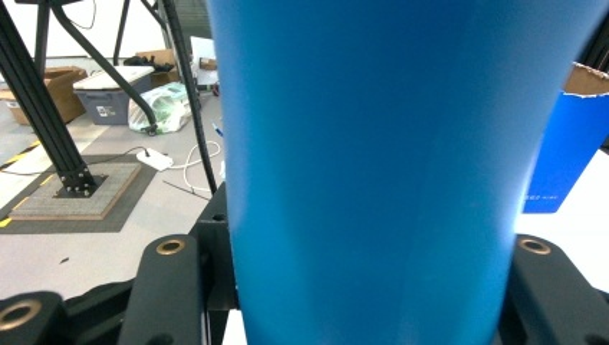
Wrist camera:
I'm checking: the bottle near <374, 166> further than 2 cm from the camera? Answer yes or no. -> Yes.
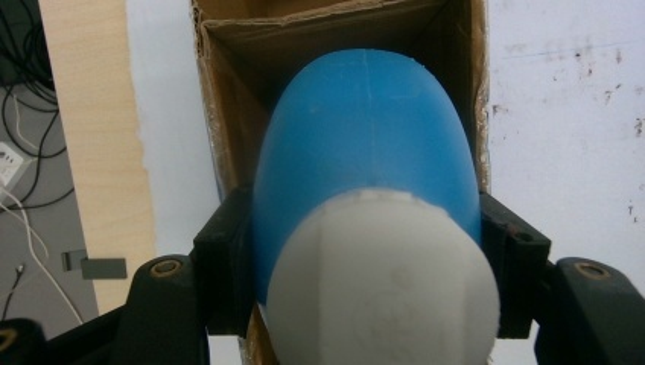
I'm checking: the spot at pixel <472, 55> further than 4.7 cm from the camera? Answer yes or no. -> Yes.
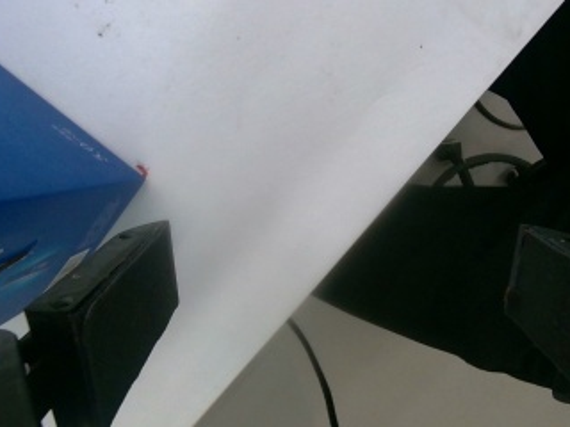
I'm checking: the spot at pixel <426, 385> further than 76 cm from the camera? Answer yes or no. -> Yes.
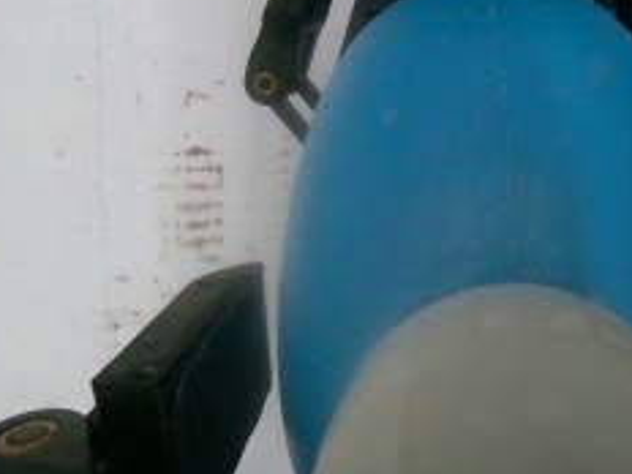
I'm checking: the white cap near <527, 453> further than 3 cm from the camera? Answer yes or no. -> Yes.
